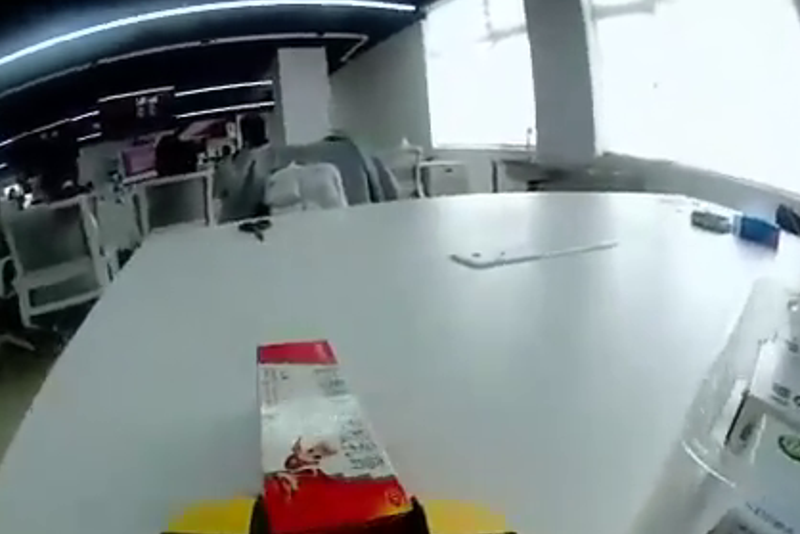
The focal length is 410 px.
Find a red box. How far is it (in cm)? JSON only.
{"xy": [337, 504], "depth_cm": 9.9}
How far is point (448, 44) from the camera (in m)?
3.68
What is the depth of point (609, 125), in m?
2.28
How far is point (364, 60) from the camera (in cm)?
516.3
